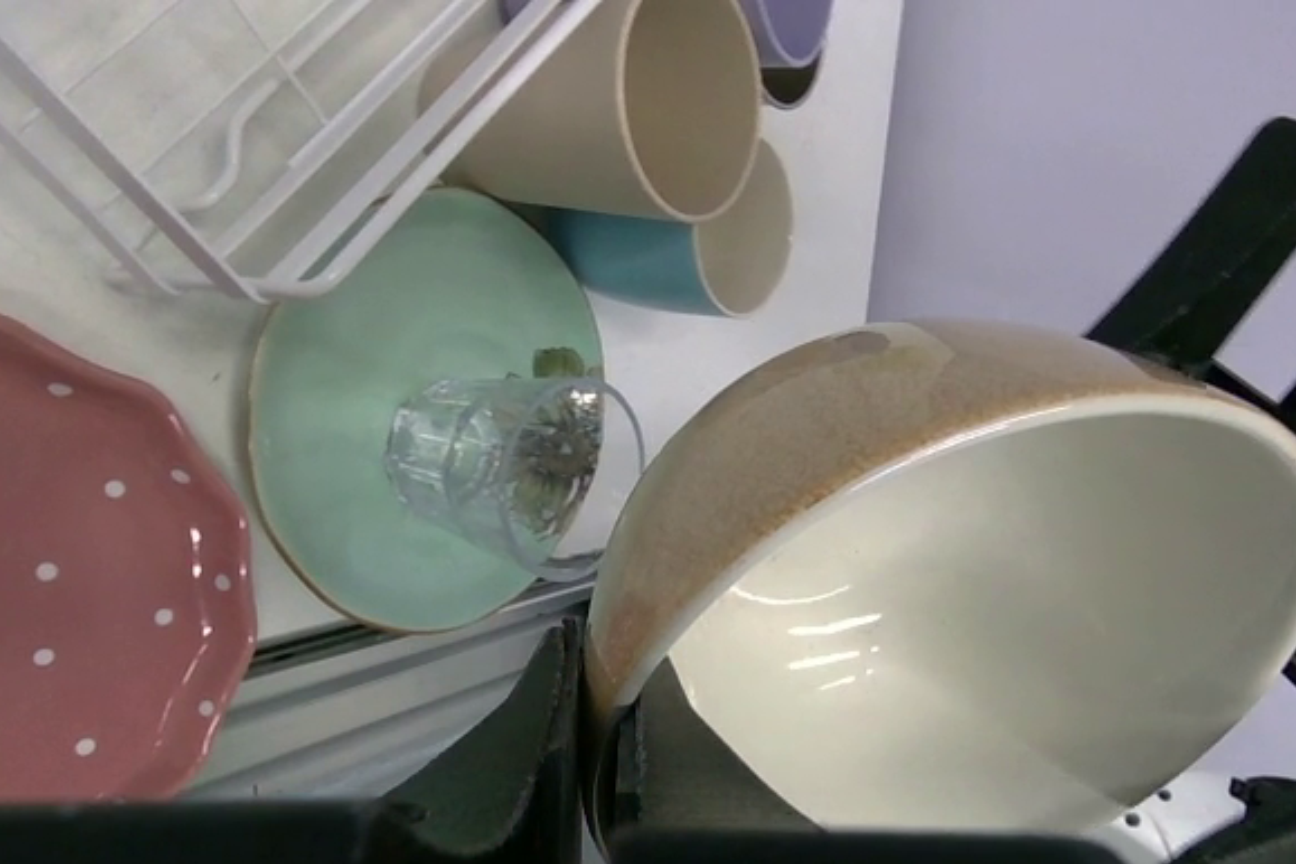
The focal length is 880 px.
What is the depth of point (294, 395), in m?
0.345
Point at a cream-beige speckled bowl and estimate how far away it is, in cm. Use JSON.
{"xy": [968, 576], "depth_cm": 17.5}
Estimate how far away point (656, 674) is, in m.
0.118
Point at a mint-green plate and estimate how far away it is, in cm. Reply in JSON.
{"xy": [459, 292], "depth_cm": 39.8}
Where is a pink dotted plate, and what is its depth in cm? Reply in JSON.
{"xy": [92, 536], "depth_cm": 30.1}
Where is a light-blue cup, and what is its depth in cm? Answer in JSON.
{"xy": [692, 280], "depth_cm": 39.0}
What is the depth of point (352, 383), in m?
0.368
